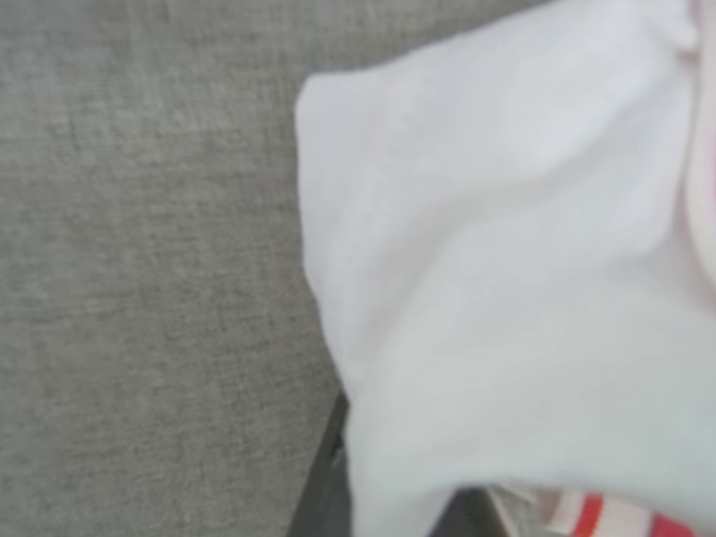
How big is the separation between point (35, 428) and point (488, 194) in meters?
0.084

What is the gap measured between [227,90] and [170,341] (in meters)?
0.040

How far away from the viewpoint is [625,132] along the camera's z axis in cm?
7.2

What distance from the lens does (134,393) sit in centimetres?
8.8

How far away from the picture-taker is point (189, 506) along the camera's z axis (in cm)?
9.3

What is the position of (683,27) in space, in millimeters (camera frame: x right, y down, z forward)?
(46, -34, 70)

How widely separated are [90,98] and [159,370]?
42mm

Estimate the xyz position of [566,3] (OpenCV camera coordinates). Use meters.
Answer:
(0.029, -0.037, 0.071)

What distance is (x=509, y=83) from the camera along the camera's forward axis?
0.070 metres

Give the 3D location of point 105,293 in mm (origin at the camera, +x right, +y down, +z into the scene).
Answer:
(-39, 4, 84)

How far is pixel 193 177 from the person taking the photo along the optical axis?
0.080 metres

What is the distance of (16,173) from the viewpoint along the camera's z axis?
0.263 ft

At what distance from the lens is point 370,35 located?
75 millimetres

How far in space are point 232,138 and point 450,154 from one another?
0.105 feet

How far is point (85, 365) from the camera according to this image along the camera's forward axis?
87mm

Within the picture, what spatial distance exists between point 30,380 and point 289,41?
6.8cm

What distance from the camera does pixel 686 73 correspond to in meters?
0.071
